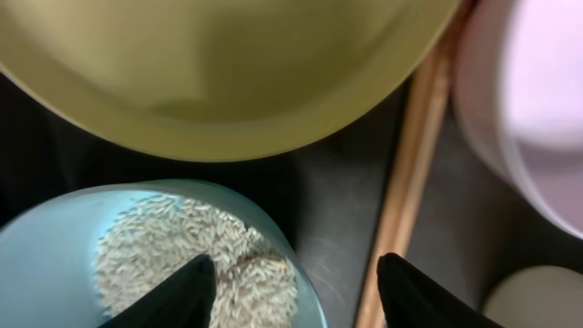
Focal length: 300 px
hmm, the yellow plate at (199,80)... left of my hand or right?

left

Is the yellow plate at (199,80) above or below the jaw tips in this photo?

above

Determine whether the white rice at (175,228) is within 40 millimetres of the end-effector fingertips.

no

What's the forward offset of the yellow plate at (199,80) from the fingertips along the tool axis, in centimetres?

6 centimetres

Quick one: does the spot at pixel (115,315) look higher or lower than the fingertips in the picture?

lower

